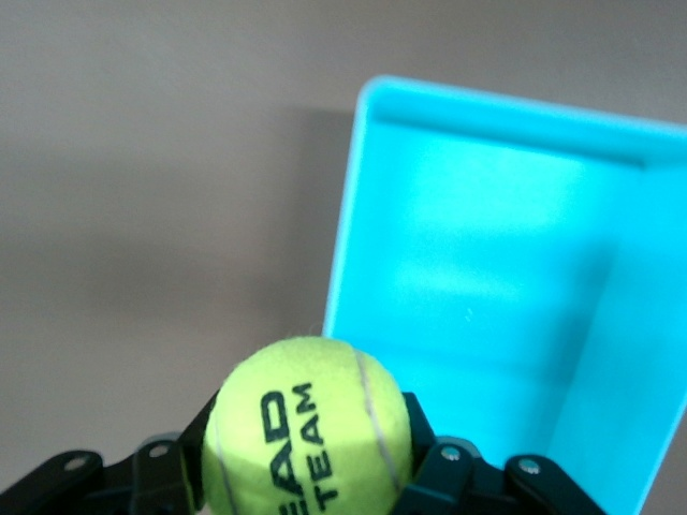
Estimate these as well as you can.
Input: Estimate depth: the surface at [284, 41].
Output: 0.303 m
Input: Estimate depth: the surface at [32, 192].
Output: 0.338 m
Input: Estimate depth: the surface at [258, 334].
Output: 0.370 m
Input: Estimate depth: the surface at [39, 296].
Output: 0.364 m
Input: Estimate depth: the surface at [131, 248].
Output: 0.350 m
Input: Estimate depth: the surface at [472, 60].
Output: 0.304 m
Input: Need depth of the surface at [433, 141] from the camera.
Output: 0.324 m
